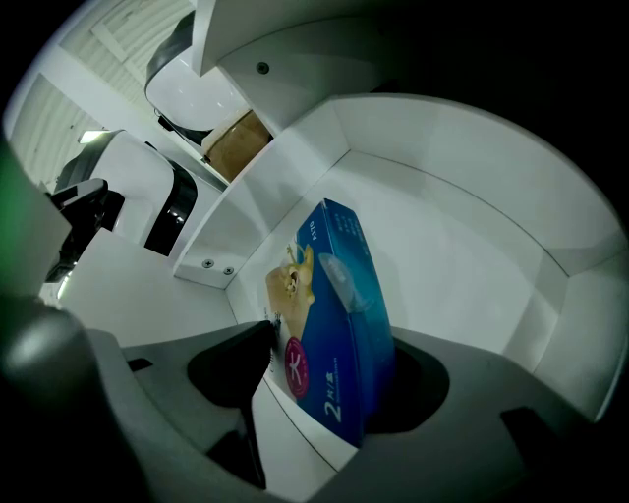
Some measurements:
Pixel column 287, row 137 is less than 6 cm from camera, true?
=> Nope.
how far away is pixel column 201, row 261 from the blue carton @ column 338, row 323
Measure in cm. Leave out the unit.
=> 18.2
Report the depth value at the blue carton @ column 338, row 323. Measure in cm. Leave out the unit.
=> 5.2
